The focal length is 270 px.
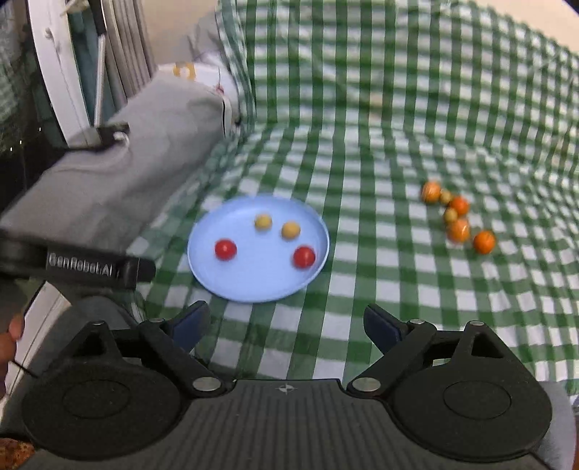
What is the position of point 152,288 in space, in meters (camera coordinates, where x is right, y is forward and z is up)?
(-0.192, 0.348, -0.066)

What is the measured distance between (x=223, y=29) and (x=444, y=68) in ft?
1.91

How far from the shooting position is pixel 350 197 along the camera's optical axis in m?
0.47

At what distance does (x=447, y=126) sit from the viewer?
58.6cm

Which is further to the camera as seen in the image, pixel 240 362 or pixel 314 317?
pixel 314 317

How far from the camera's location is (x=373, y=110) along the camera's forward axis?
623 millimetres

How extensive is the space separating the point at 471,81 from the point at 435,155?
0.26m

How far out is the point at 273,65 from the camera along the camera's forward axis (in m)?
0.60

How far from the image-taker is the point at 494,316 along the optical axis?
0.935 feet

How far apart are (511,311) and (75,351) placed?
1.492 ft

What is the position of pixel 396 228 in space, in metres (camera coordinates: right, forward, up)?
(0.175, 0.414, 0.022)

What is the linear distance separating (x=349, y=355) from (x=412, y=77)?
64.7cm

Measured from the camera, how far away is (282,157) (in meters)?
0.55

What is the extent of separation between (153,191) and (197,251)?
0.15 m

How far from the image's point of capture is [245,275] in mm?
360

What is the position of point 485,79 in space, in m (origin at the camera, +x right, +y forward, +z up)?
(0.516, 0.467, 0.424)

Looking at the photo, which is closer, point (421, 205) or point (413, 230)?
point (413, 230)

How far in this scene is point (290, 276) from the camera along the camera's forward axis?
0.35 m

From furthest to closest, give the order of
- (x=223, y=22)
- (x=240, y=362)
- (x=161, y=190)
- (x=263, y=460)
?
(x=223, y=22) → (x=161, y=190) → (x=240, y=362) → (x=263, y=460)

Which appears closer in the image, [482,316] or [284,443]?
[284,443]

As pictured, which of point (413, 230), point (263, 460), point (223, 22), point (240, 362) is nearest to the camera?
point (263, 460)

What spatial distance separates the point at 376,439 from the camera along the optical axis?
3.9 centimetres

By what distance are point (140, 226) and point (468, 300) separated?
1.691 feet
